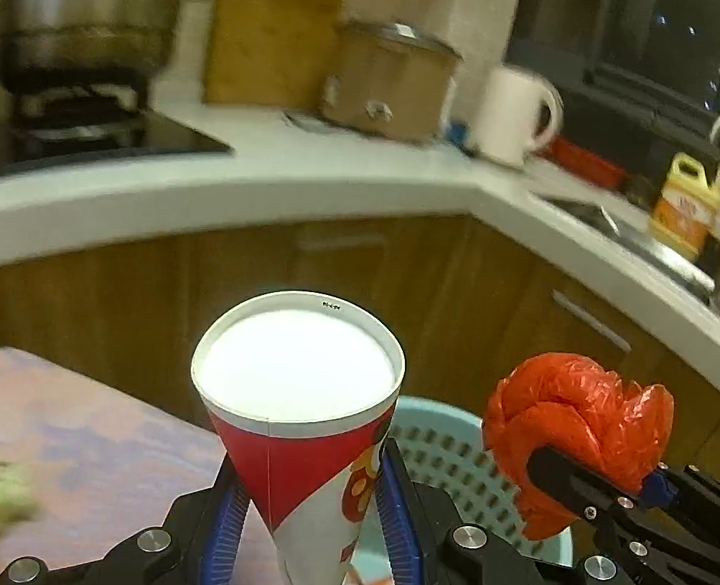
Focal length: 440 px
- So how far away from us is pixel (538, 142) in this picture?
- I'd estimate 36.4 inches.
- Looking at this photo, is pixel (96, 549) farther from the camera than pixel (177, 571)? Return a boolean.
- true
- Depth-wise, which is further back, pixel (408, 381) or pixel (47, 543)?
- Pixel (408, 381) is further away.
- Assess if pixel (102, 448) is at a larger distance from the camera than pixel (171, 71). Return a boolean.
- false
